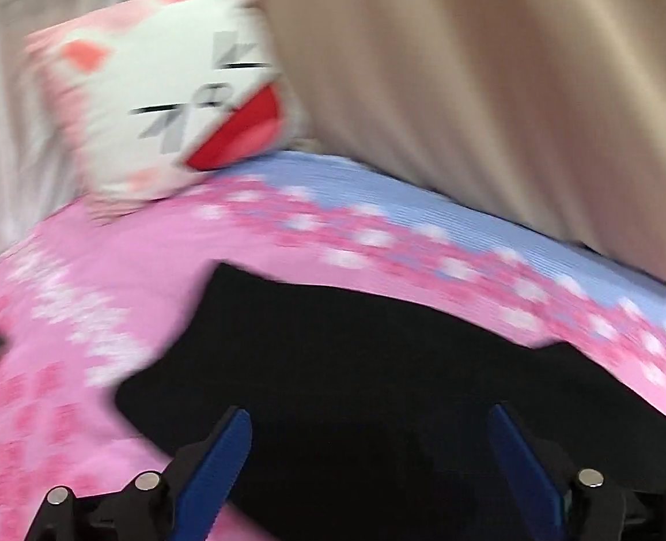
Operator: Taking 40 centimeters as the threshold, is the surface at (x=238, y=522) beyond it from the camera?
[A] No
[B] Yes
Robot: [A]
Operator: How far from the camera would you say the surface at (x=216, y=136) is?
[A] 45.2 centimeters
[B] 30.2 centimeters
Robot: [A]
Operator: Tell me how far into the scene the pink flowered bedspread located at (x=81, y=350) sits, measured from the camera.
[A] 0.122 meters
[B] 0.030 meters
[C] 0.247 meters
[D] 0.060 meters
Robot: [C]
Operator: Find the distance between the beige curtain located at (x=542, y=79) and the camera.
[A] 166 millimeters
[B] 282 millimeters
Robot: [B]
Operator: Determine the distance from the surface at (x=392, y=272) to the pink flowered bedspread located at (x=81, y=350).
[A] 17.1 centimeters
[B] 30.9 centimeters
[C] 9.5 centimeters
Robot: [B]
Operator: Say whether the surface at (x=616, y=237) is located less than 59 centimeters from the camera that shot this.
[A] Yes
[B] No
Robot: [A]
